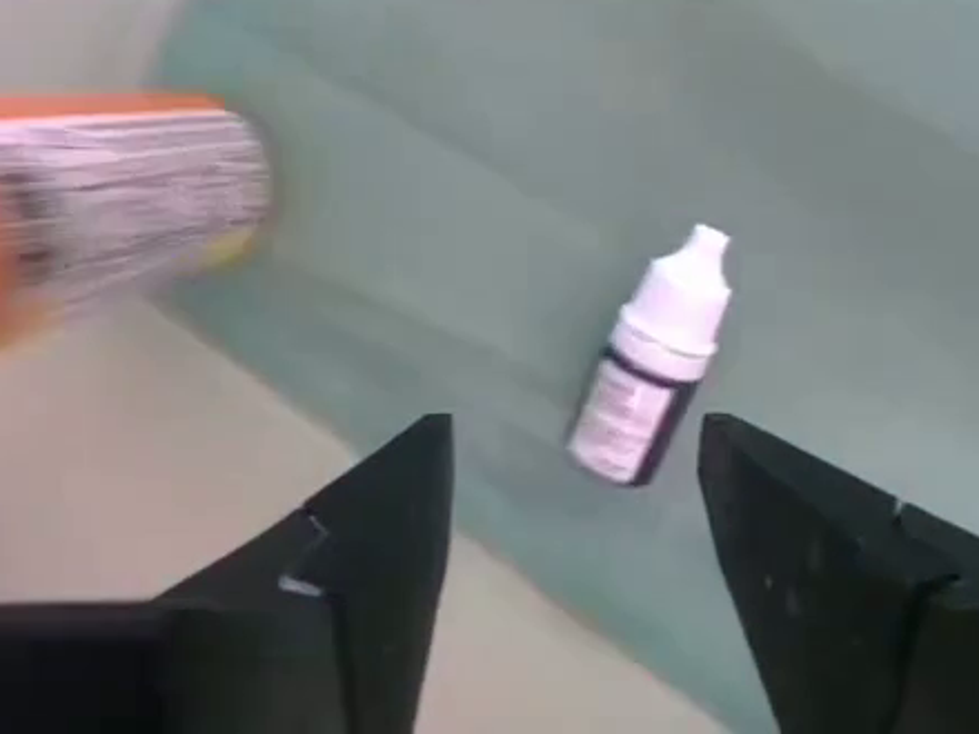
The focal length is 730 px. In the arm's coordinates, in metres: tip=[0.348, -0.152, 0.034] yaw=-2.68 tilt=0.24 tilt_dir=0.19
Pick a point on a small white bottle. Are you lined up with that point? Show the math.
Small white bottle: at (644, 363)
Spot straight below the gripper: (614, 397)
Offset right in the image: about 0.004 m
Offset up in the image: about 0.007 m
Image right, in the arm's axes = (cos(yaw), sin(yaw)) = (cos(-2.68), sin(-2.68)) = (-0.895, -0.445)
Image up, in the arm's axes = (-sin(yaw), cos(yaw)) = (0.445, -0.895)
Move = offset right * image right + offset up * image up = 0.004 * (-0.895, -0.445) + 0.007 * (0.445, -0.895) = (0.000, -0.008) m
Target = tip + move = (0.348, -0.152) + (0.000, -0.008) = (0.348, -0.160) m
Distance to move = sqrt(0.000^2 + (-0.008)^2) = 0.008 m
Lined up (within 0.02 m)? 0.008 < 0.02, so yes
